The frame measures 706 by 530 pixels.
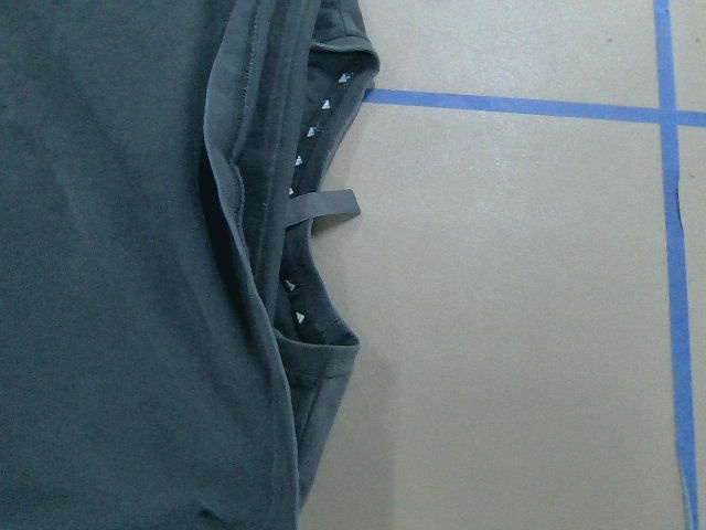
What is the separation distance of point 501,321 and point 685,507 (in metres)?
0.126

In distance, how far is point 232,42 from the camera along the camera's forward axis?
304 millimetres

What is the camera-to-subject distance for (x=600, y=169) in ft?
0.983

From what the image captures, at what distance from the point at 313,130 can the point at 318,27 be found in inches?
2.76

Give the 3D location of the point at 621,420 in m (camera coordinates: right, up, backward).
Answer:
(0.138, -0.081, -0.264)

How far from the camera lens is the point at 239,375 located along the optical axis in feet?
0.850

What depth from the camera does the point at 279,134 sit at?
290mm

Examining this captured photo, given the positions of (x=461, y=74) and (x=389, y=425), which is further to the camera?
(x=461, y=74)

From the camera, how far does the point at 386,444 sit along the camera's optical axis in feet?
0.868

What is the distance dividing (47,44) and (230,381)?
236 mm

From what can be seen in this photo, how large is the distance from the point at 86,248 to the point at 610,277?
11.44 inches

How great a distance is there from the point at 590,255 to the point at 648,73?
0.415ft

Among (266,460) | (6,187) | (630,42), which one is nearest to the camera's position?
(266,460)

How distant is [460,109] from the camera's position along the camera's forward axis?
0.313 metres

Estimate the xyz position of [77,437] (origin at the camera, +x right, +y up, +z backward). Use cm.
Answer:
(-14.3, -9.0, -26.3)

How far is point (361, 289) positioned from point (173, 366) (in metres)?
0.107

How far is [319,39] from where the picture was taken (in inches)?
12.53

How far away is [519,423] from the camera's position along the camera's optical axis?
0.869 ft

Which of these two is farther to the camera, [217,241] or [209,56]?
[209,56]

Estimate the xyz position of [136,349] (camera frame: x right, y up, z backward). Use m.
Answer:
(-0.115, -0.045, -0.269)

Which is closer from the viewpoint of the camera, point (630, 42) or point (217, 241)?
point (217, 241)

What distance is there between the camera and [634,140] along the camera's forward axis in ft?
0.995

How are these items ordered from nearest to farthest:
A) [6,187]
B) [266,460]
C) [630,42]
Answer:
[266,460], [6,187], [630,42]
